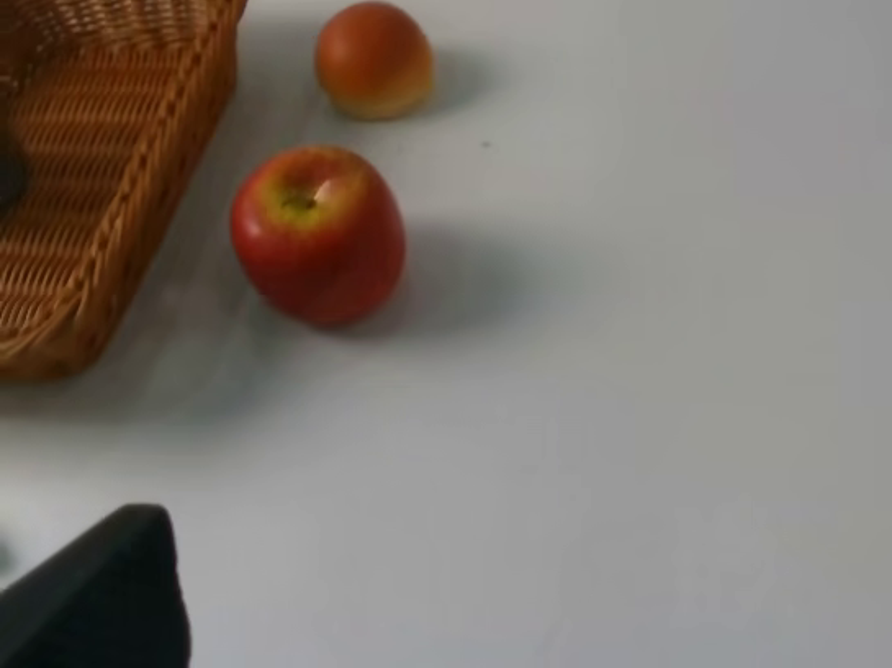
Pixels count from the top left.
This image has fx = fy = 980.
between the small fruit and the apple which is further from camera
The small fruit.

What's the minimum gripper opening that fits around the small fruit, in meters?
Approx. 0.066 meters.

